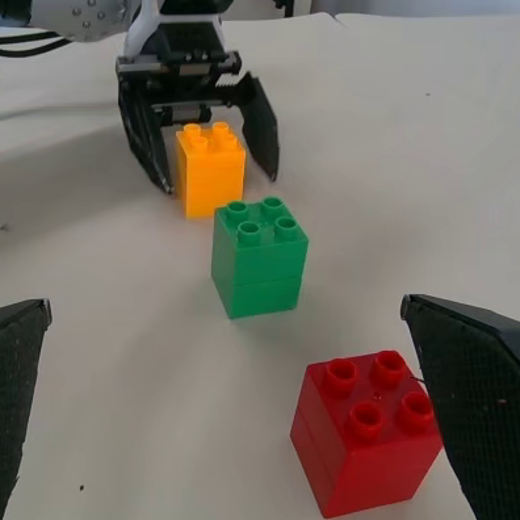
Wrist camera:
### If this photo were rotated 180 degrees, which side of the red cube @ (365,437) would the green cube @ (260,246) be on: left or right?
Right.

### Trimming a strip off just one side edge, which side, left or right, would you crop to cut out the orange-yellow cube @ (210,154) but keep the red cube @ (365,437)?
Left.

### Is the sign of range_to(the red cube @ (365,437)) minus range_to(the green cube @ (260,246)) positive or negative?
Negative.

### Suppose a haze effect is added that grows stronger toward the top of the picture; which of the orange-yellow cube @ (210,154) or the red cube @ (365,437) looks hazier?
The orange-yellow cube.

